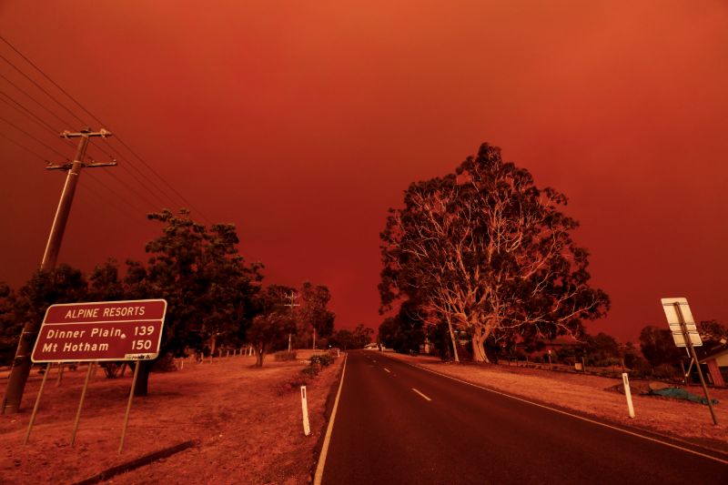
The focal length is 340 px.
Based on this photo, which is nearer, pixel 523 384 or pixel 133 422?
pixel 133 422

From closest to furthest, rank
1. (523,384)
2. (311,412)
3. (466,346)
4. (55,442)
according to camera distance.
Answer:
(55,442)
(311,412)
(523,384)
(466,346)

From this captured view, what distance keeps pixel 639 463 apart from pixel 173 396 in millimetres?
17568

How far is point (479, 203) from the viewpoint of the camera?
37969mm

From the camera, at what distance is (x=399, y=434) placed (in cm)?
841

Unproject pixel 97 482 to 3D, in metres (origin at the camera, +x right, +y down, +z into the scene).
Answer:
(-4.86, 4.39, 6.23)

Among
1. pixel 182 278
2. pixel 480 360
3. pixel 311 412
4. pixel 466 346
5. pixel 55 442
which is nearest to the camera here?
pixel 55 442

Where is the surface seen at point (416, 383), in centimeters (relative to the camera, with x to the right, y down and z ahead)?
(289, 780, 1884)

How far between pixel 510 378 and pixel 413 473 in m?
20.6

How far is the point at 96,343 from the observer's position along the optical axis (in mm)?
8656

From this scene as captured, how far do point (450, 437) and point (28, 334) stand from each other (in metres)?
14.4

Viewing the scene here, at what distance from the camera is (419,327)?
6050cm

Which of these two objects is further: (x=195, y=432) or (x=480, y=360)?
(x=480, y=360)

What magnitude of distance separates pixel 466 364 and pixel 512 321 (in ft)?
22.8

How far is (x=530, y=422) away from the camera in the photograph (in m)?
9.42

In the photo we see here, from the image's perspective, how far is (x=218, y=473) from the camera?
6.44 metres

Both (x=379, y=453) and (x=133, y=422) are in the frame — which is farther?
(x=133, y=422)

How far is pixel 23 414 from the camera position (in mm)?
11781

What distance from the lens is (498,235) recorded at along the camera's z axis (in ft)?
120

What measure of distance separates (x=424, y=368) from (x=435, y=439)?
2485cm

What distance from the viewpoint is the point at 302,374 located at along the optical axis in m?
24.8

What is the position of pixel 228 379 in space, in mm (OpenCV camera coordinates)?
(-9576, 9737, 24156)

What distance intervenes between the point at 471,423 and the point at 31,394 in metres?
20.4
